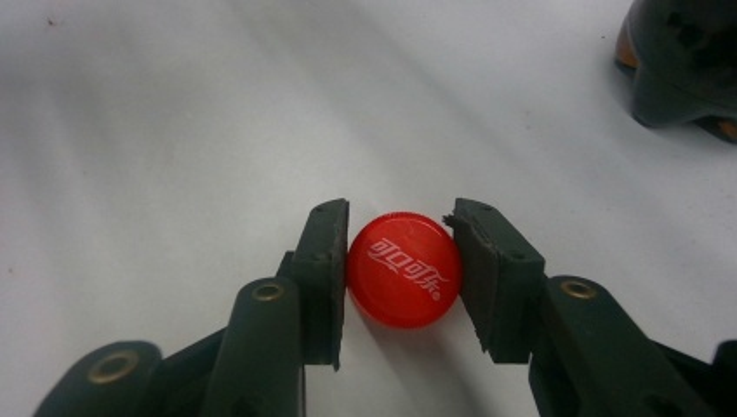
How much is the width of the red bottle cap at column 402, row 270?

Approx. 0.025 metres

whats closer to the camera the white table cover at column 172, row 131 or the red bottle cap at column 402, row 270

The red bottle cap

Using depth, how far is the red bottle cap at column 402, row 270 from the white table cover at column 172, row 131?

Approx. 0.119 metres

